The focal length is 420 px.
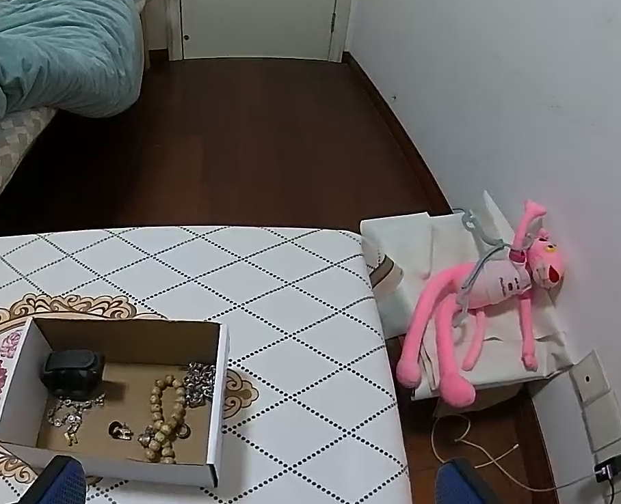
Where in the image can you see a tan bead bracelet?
[166,414]

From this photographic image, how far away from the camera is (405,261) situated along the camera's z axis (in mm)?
880

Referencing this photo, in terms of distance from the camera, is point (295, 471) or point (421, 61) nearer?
point (295, 471)

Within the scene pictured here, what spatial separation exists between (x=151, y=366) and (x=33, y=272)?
8.49 inches

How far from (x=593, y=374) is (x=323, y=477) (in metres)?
0.613

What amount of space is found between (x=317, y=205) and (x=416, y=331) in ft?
2.168

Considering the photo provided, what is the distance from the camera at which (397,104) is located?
164.2 cm

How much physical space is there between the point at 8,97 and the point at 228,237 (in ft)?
1.962

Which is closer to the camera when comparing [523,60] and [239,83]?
[523,60]

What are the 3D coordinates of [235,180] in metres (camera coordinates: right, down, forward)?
(-0.238, -0.238, 1.353)

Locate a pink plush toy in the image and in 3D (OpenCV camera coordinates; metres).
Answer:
(488, 300), at (0.360, 0.082, 0.795)

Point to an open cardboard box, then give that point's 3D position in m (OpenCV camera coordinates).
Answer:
(120, 470), at (-0.144, 0.162, 0.264)

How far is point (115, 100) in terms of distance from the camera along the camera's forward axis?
3.727 feet

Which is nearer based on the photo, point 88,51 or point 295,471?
point 295,471

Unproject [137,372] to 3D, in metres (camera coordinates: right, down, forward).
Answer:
(-0.163, 0.111, 0.363)

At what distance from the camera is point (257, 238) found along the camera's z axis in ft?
1.682

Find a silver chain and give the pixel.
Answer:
(199,383)

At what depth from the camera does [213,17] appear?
1.968 metres

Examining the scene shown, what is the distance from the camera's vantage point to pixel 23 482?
0.874ft

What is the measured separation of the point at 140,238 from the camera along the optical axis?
490 millimetres

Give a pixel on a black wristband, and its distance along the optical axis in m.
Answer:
[72,372], 0.305 m

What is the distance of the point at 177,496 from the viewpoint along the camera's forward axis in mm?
290

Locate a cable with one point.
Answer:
[612,496]
